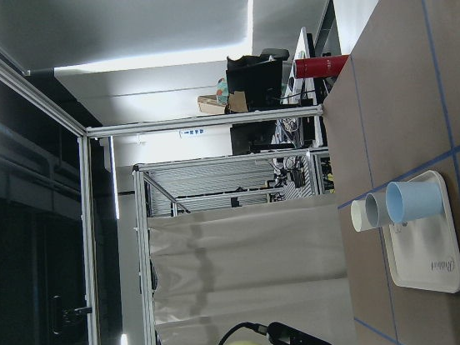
Please work out how wide the blue cup near 410,200 is. Reply in plain English. -> Maybe 66 mm.
The blue cup near 410,200 — depth? Reply in plain English. -> About 661 mm.
